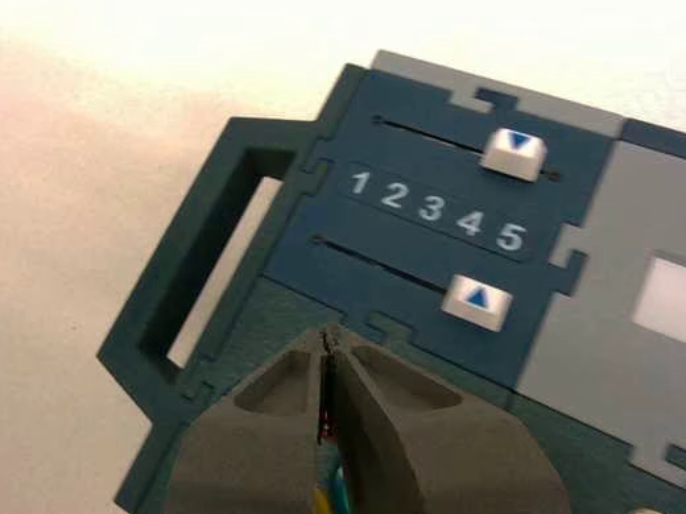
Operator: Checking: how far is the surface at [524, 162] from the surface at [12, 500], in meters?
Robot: 0.31 m
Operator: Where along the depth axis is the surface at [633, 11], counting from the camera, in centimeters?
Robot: 32 cm
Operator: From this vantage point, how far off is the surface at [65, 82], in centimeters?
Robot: 38 cm
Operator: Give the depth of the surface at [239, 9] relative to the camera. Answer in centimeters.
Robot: 37 cm
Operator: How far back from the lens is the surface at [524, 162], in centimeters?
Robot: 20 cm
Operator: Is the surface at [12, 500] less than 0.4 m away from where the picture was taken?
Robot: yes
